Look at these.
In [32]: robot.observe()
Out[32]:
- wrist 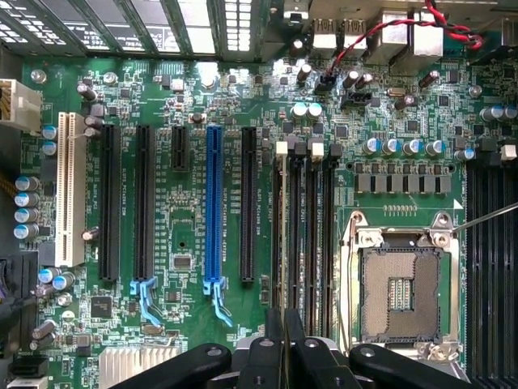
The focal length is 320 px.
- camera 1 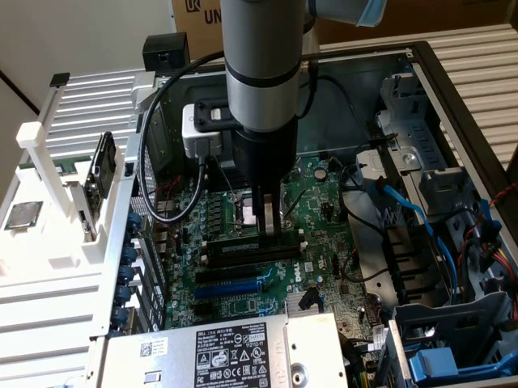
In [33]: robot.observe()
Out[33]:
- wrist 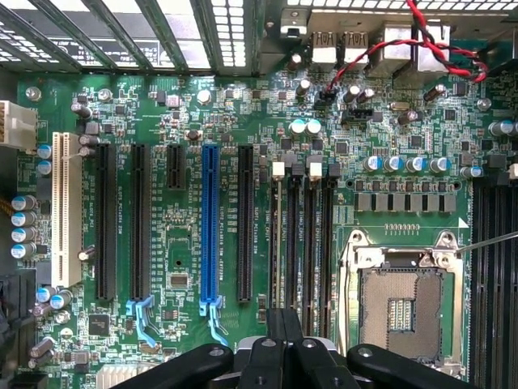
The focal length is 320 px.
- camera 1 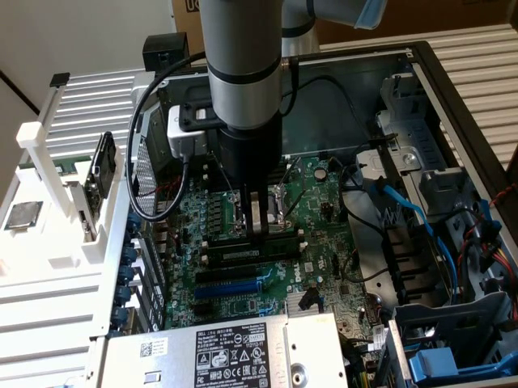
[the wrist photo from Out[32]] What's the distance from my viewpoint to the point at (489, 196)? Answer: 202 millimetres
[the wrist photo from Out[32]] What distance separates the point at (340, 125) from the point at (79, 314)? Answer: 197 millimetres
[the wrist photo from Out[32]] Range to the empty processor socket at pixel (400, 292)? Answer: 199 millimetres
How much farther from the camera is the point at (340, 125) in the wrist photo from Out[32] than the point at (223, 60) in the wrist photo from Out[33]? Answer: 28 millimetres
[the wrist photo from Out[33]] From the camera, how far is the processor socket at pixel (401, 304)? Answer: 194 millimetres
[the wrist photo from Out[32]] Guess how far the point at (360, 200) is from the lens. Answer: 200 millimetres
